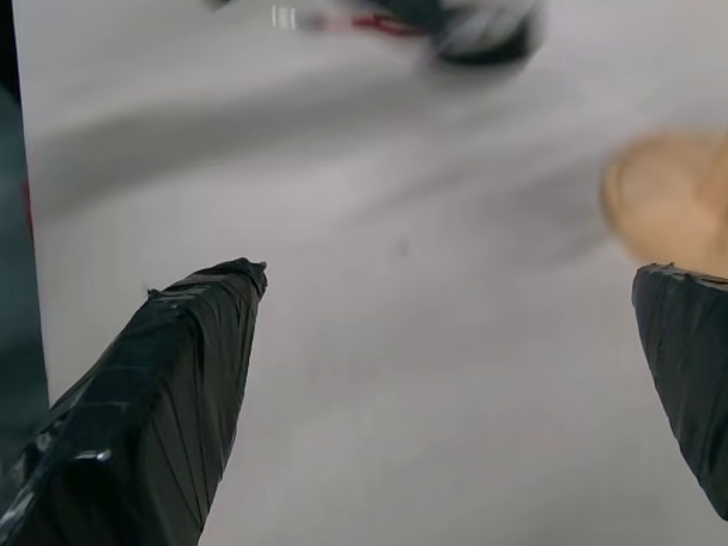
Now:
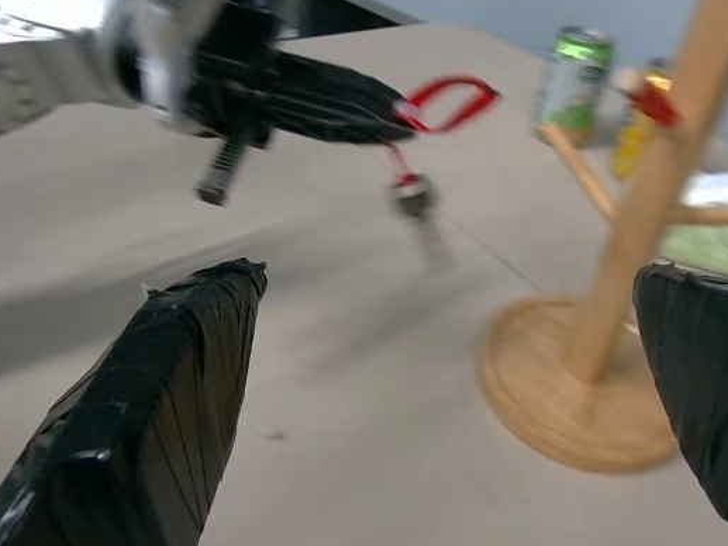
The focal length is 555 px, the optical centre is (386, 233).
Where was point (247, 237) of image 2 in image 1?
[363, 77]
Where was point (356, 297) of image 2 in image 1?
[475, 133]
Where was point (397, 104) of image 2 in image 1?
moved
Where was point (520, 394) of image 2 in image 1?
[646, 225]
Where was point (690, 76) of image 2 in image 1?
out of view
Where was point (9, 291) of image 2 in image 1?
[150, 127]
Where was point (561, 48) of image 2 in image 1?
out of view
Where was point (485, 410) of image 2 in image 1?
[607, 241]
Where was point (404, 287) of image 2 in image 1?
[524, 125]
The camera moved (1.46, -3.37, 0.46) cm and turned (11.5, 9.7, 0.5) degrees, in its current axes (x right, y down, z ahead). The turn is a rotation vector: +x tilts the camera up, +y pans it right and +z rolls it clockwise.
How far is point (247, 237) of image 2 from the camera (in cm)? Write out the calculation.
In image 1: (363, 77)
Lens distortion: small
Corrected for the turn = (363, 77) rotated by (-11.5, -9.7, -0.5) degrees = (269, 191)
Disparity in y = 191 - 237 = -46 px
Pixels from centre = 191 - 233 = -42 px
Depth = (focal length * move down - pixels from centre * move ahead) / disparity = (555 * (-3.37) - (-42) * 0.46) / (-46) = (-1870.35 - (-19.32)) / (-46) = -1851.03 / (-46) = 40.2 cm
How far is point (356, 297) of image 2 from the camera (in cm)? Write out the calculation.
In image 1: (475, 133)
Lens distortion: small
Corrected for the turn = (475, 133) rotated by (-11.5, -9.7, -0.5) degrees = (379, 246)
Disparity in y = 246 - 297 = -51 px
Pixels from centre = 246 - 233 = 13 px
Depth = (focal length * move down - pixels from centre * move ahead) / disparity = (555 * (-3.37) - 13 * 0.46) / (-51) = (-1870.35 - 5.98) / (-51) = -1876.33 / (-51) = 36.8 cm
